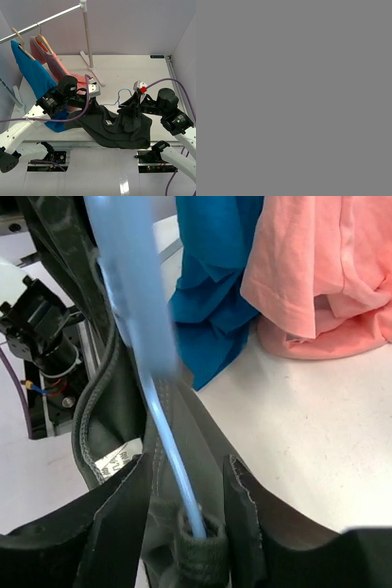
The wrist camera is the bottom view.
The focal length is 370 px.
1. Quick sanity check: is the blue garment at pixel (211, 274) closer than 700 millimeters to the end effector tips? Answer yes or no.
Yes
